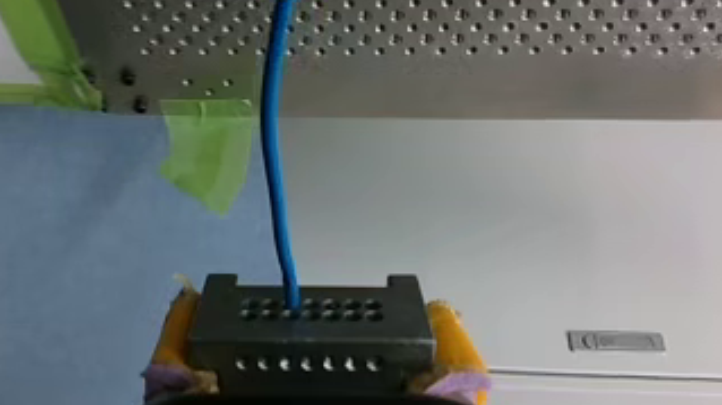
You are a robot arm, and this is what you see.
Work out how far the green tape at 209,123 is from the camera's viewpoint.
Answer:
53cm
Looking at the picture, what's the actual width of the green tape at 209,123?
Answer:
6cm
